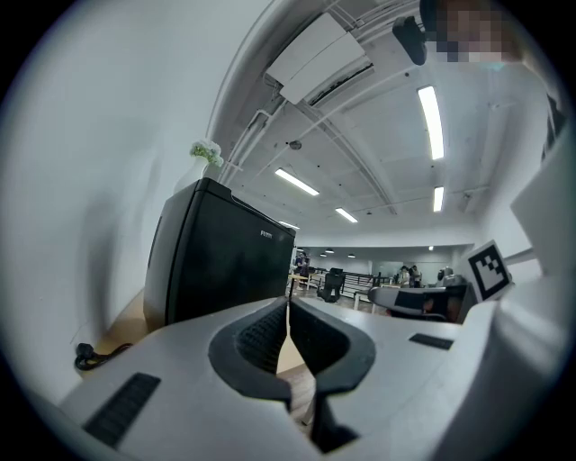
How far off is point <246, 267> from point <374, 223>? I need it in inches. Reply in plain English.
distance from point <374, 223> to point <246, 267> is roughly 227.5in
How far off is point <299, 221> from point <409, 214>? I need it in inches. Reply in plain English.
distance from point <409, 214> to point <299, 221> is roughly 179.1in
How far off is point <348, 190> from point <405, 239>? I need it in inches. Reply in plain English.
distance from point <405, 239> to point <348, 190> is roughly 119.9in
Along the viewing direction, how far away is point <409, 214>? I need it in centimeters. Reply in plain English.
In this image, the depth of point <409, 214> is roughly 424.3cm.
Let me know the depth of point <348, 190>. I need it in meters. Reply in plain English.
From the viewpoint of this photo, point <348, 190> is 4.011m away.
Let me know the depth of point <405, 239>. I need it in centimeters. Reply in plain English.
The z-distance from the camera to point <405, 239> is 423.5cm.
